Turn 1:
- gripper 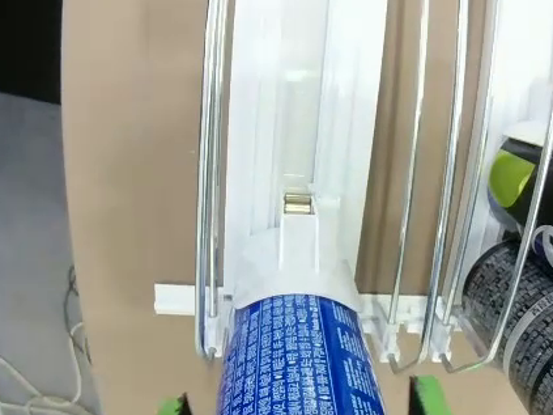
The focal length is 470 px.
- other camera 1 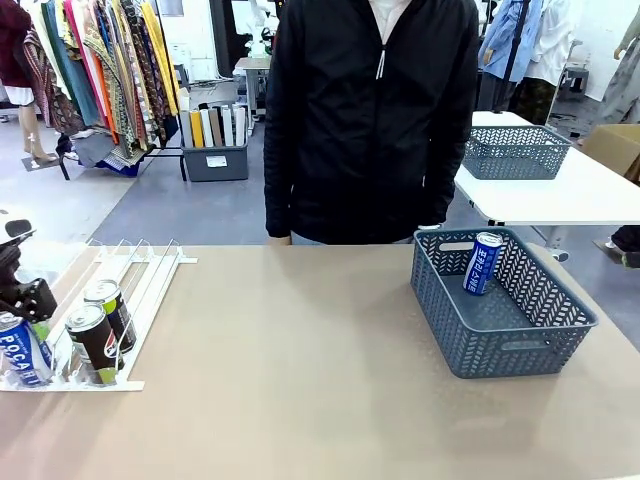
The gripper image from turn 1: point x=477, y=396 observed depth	0.26 metres
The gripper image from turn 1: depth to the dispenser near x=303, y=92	0.20 metres
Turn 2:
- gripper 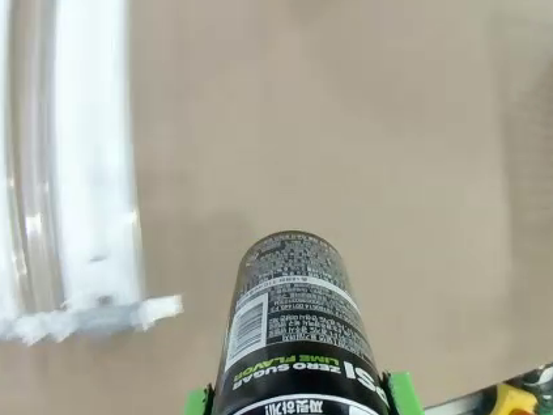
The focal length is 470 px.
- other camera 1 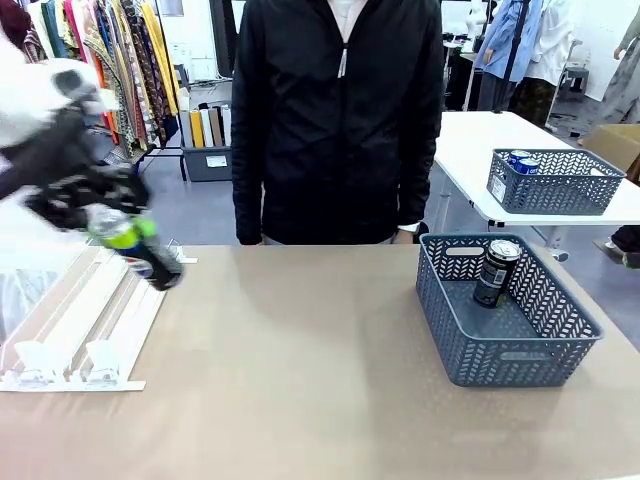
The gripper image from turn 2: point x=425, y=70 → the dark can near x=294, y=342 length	0.44 metres
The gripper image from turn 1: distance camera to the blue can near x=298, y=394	0.11 metres
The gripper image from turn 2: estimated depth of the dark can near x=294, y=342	0.13 metres
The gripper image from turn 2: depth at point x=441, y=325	0.49 metres
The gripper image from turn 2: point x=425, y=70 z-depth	0.49 metres
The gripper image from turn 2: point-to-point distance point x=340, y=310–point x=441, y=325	0.40 metres
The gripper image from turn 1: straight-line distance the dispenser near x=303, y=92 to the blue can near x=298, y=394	0.13 metres
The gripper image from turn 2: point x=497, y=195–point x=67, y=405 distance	0.51 metres
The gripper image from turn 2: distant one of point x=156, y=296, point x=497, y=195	point x=497, y=195
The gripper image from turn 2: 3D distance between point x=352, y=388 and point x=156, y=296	0.34 metres
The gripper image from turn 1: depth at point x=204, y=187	0.21 metres
